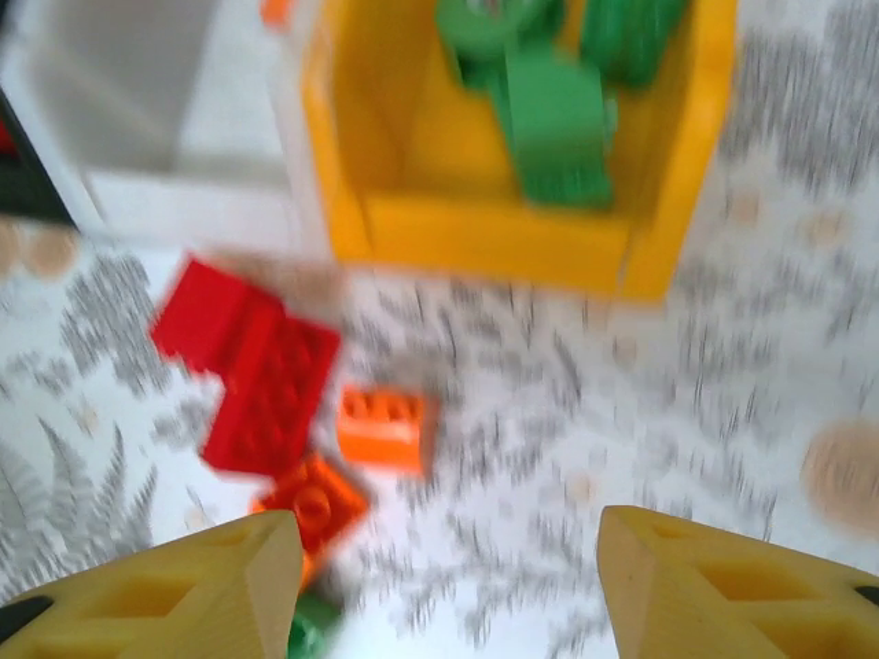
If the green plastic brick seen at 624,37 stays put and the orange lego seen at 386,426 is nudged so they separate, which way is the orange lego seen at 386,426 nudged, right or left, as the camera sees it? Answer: Left
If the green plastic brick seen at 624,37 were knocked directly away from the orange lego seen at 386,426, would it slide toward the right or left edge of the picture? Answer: Right
